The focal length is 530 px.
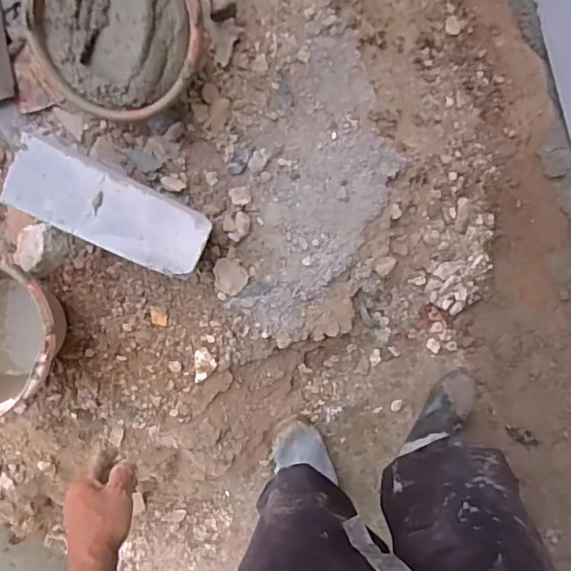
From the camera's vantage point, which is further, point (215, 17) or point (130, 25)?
point (215, 17)

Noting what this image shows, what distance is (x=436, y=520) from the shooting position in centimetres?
62.2

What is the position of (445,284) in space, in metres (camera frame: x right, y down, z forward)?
(0.324, 0.006, 1.106)

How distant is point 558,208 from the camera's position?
3.655 ft

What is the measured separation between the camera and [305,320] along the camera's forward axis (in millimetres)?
1000

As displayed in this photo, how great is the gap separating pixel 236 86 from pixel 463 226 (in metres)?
0.506

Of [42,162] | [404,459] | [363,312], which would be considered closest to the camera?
[42,162]

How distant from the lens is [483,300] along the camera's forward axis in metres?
1.119

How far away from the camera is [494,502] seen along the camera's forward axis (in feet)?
1.972

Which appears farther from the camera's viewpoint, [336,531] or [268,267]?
[268,267]

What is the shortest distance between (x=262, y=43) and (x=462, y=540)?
2.589ft

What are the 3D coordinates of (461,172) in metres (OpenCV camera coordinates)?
(0.344, -0.214, 1.095)

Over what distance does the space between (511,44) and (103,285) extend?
2.947ft

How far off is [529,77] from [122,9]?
776 millimetres

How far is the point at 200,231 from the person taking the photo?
2.572ft

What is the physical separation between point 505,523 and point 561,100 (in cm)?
82.3

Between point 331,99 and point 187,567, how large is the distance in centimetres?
103.1

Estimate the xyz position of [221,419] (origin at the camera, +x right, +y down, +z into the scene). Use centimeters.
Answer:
(-12.6, 26.8, 102.1)

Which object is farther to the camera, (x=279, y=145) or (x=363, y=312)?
(x=363, y=312)

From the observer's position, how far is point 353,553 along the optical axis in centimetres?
55.5

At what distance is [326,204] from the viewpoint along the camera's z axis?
0.957 m

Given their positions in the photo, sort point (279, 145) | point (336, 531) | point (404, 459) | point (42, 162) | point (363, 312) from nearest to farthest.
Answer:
point (336, 531), point (42, 162), point (404, 459), point (279, 145), point (363, 312)

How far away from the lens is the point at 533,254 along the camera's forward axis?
111.9 cm
